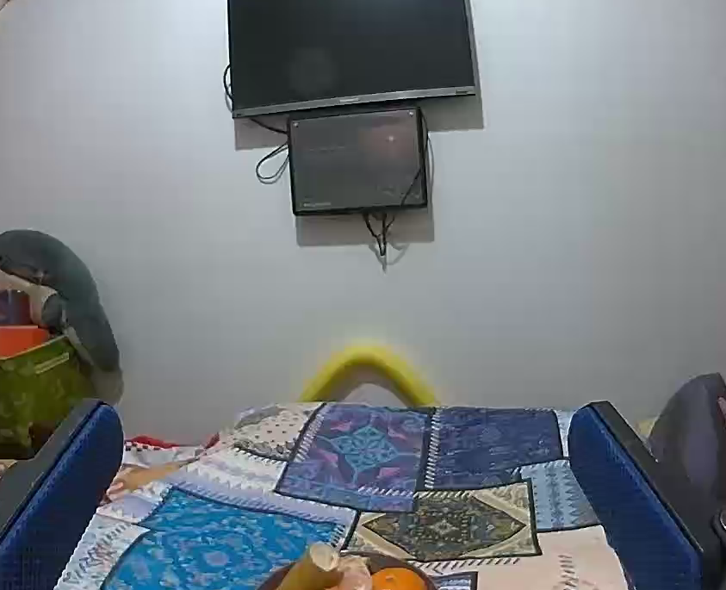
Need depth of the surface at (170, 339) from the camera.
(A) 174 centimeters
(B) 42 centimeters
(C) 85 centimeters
(A)
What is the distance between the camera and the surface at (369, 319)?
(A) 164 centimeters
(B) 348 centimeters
(A)
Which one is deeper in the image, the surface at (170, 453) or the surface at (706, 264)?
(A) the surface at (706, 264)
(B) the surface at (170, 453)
(A)
